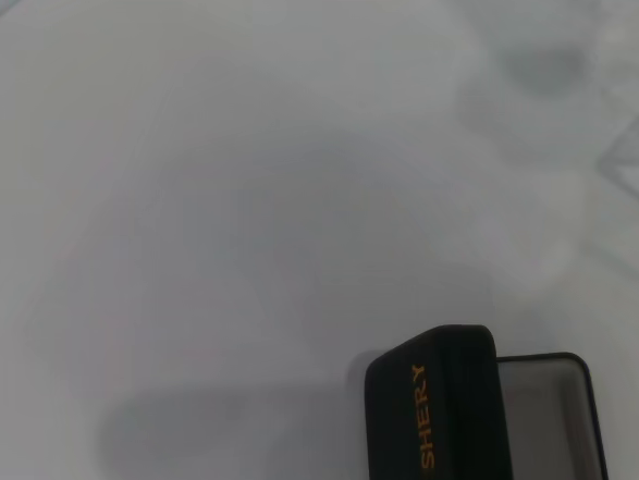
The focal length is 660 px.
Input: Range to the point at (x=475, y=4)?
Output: about 21.1 inches
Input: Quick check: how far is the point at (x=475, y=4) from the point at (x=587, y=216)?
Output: about 7.5 inches
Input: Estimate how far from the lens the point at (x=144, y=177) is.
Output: about 19.1 inches
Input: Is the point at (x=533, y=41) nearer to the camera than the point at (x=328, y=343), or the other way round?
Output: the point at (x=328, y=343)
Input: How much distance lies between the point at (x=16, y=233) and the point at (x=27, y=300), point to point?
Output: about 2.0 inches
